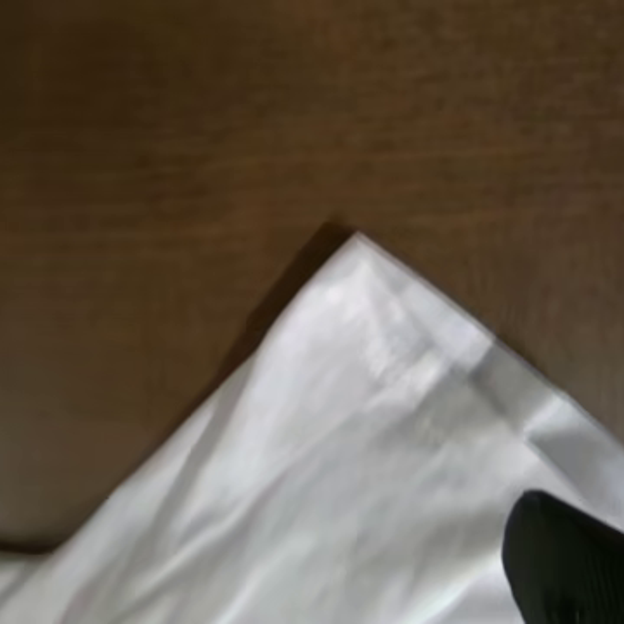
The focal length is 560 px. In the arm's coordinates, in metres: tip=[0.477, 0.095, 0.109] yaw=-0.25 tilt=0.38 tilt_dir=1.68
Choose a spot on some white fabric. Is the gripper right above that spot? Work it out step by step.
White fabric: at (312, 510)
Spot straight below the gripper: (285, 381)
Gap right in the image ~ 0.011 m
Gap up in the image ~ -0.049 m
Image right, in the arm's axes = (cos(yaw), sin(yaw)) = (cos(-0.25), sin(-0.25)) = (0.969, -0.247)
Image up, in the arm's axes = (-sin(yaw), cos(yaw)) = (0.247, 0.969)
Move = gap right * image right + gap up * image up = 0.011 * (0.969, -0.247) + (-0.049) * (0.247, 0.969) = (-0.001, -0.050) m
Goal = tip + move = (0.477, 0.095) + (-0.001, -0.050) = (0.476, 0.045) m
Length of the move = sqrt((-0.001)**2 + (-0.050)**2) = 0.050 m
Lined up (within 0.02 m)? 0.050 >= 0.02, so no
